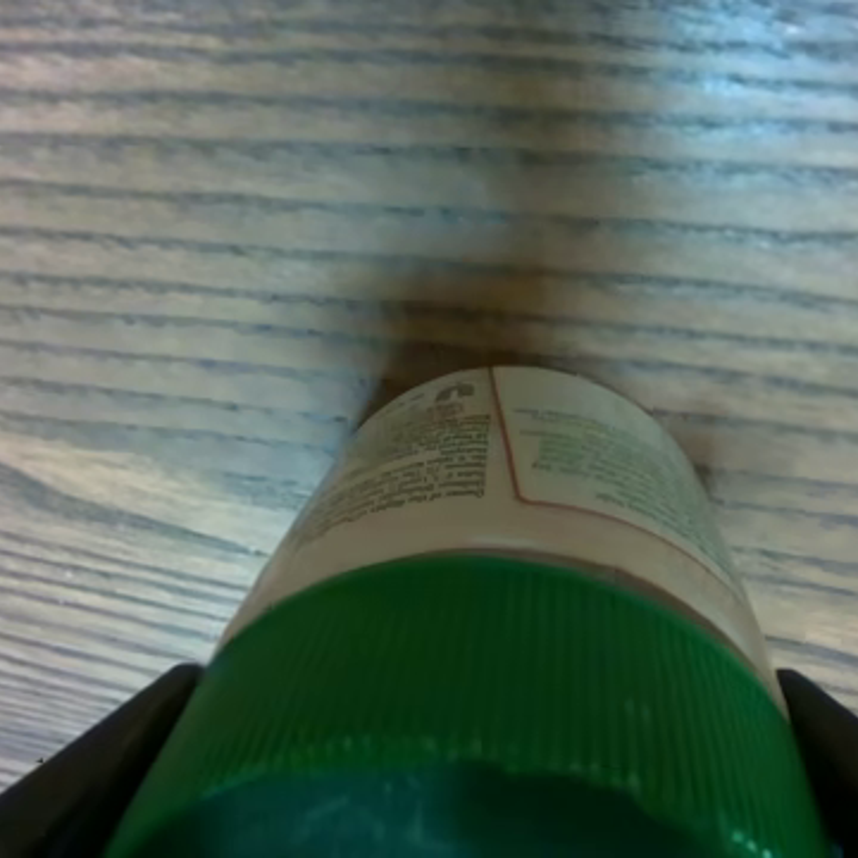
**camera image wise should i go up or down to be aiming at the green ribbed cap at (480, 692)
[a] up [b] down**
[a] up

